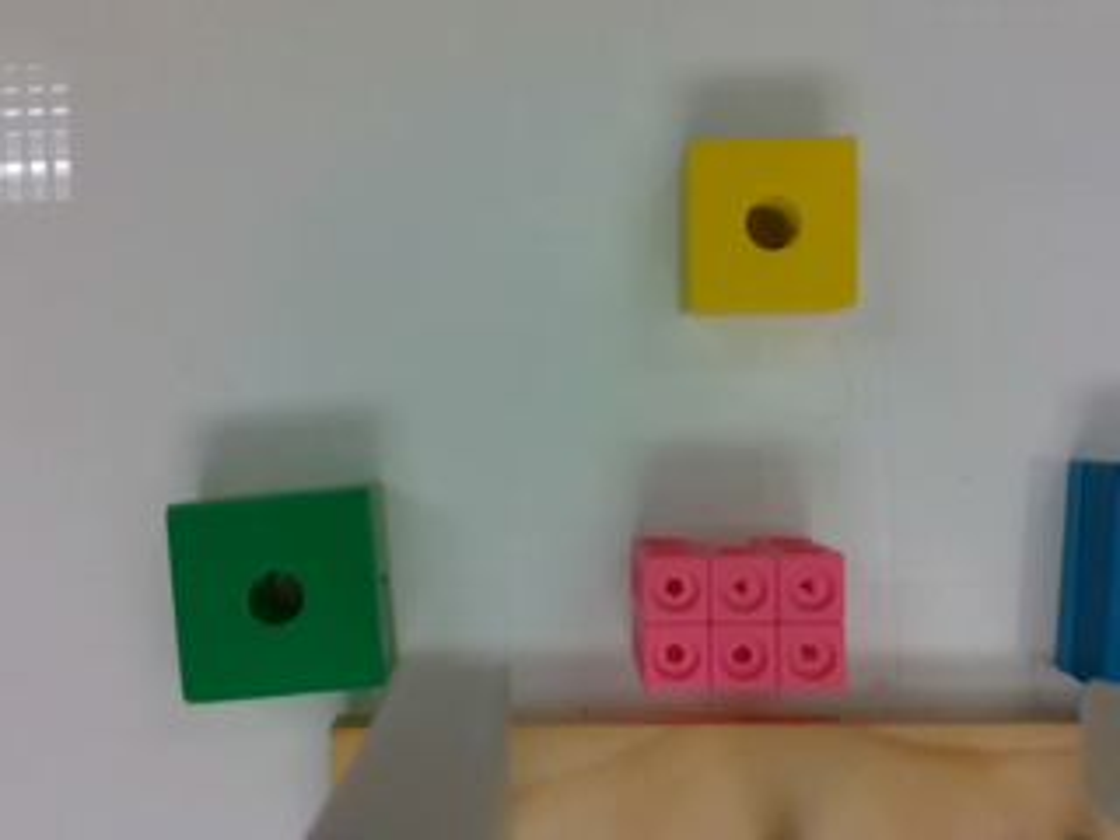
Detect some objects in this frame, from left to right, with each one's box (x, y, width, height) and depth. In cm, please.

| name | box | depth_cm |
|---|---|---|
| green cube | [168, 486, 228, 218] | 33.3 |
| pink cube block | [634, 539, 76, 84] | 31.3 |
| pink cube block | [634, 620, 76, 70] | 31.6 |
| yellow cube | [682, 136, 176, 179] | 33.2 |
| pink cube block | [710, 623, 67, 67] | 31.5 |
| pink cube block | [710, 546, 67, 77] | 31.3 |
| pink cube block | [777, 623, 70, 67] | 31.6 |
| pink cube block | [777, 546, 67, 77] | 31.4 |

